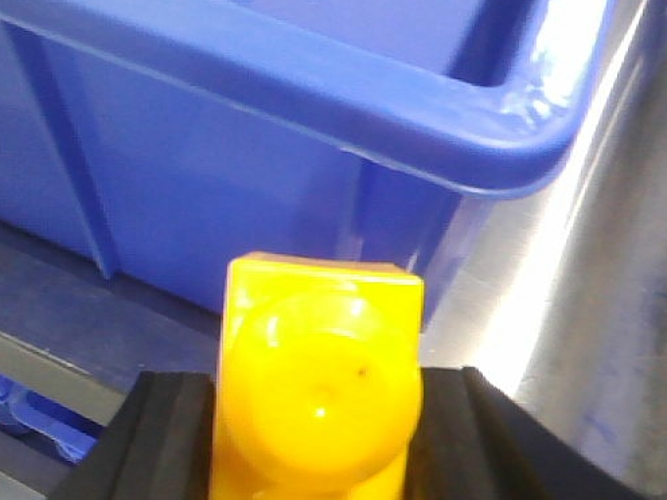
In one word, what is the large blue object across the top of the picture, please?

Bin

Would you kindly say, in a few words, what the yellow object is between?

The two dark gripper fingers

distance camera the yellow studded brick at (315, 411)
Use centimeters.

Approx. 9 cm

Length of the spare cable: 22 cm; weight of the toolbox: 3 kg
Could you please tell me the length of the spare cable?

22 cm

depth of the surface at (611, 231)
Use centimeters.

Approx. 35 cm

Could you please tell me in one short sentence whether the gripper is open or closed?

The gripper is closed around an object.

